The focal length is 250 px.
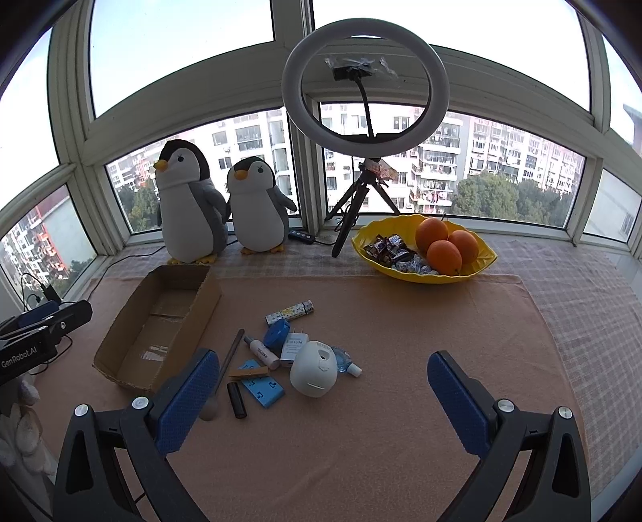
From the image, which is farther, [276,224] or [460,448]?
[276,224]

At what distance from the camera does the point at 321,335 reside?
377 millimetres

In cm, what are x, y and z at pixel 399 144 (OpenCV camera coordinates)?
(13.1, -22.8, 36.0)

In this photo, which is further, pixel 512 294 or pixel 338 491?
pixel 512 294

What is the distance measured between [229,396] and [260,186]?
1.262ft

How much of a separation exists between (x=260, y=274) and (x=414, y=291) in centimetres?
30.6

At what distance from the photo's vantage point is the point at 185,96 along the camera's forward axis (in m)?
0.362

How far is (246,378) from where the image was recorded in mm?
317

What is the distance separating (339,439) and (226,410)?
0.156 meters

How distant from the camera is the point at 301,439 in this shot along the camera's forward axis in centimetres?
25.7

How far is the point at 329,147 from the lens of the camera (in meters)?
0.382

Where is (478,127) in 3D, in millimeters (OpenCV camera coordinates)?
(387, -376, 435)

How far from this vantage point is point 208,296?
1.328ft

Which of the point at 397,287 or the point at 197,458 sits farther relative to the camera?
the point at 397,287

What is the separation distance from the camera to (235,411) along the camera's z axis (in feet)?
0.906

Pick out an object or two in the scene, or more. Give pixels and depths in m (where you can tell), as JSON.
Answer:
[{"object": "yellow bowl", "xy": [482, 265], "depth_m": 0.432}, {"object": "white rounded gadget", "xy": [315, 368], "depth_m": 0.271}, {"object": "patterned tube", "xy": [289, 311], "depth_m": 0.404}, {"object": "ring light", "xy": [365, 84]}, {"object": "peach cloth", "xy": [381, 321], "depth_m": 0.386}, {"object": "checked cloth", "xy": [594, 305]}]

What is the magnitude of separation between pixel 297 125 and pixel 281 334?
0.328 m

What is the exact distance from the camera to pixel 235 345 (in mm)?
367
